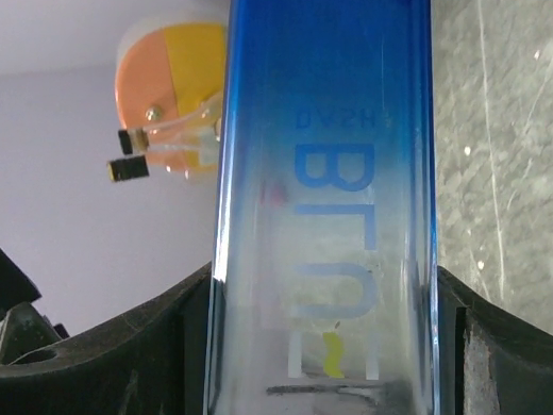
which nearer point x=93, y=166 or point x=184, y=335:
point x=184, y=335
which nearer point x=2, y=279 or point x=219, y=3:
point x=2, y=279
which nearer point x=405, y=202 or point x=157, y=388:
point x=157, y=388
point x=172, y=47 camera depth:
66.7 centimetres
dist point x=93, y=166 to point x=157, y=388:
93.5 centimetres
